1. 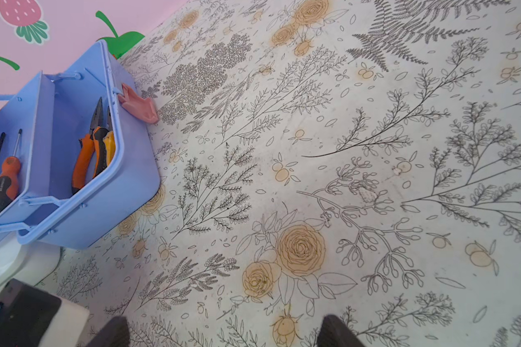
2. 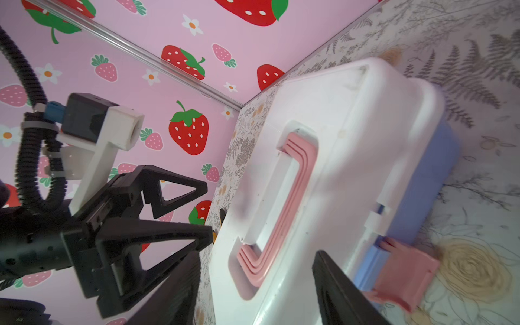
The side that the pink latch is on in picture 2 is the right.
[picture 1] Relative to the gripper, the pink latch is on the left.
